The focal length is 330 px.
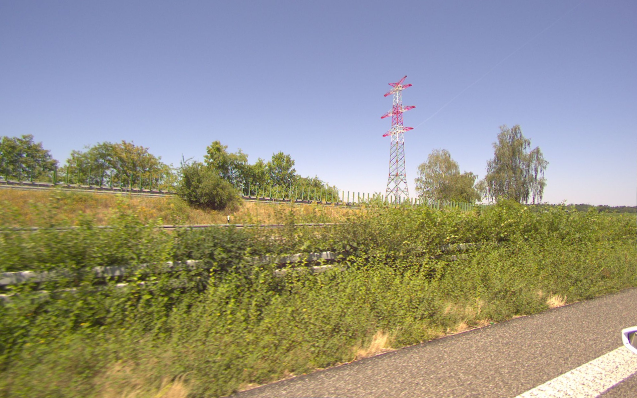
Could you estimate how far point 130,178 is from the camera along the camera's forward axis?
3169 centimetres

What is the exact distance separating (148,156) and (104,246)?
1365 inches

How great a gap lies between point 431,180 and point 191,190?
1541 inches

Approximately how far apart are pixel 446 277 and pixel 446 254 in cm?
63

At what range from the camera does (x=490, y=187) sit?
5130 cm

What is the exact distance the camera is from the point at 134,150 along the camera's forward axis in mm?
32425

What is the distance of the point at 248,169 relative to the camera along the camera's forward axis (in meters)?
37.8

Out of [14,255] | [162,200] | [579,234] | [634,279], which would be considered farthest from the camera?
[162,200]

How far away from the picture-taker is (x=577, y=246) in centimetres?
640

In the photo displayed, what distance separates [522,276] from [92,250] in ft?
18.8

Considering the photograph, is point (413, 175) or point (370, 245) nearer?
point (370, 245)

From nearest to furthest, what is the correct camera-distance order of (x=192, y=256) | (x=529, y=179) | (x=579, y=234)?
(x=192, y=256)
(x=579, y=234)
(x=529, y=179)

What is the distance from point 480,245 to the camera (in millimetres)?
6147

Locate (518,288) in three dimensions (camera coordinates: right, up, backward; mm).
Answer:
(3025, -1283, -5015)

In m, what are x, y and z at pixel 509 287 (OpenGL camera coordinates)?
(2.81, -1.23, -4.87)

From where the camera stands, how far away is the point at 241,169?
121ft

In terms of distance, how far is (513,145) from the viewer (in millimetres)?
49769

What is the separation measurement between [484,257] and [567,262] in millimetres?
1779

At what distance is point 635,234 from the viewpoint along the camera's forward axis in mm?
9262

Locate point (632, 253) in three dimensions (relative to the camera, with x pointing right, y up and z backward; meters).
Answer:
(7.31, -1.17, -7.66)

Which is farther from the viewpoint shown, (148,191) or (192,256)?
(148,191)

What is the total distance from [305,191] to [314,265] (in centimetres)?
3600

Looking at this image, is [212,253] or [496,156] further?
[496,156]
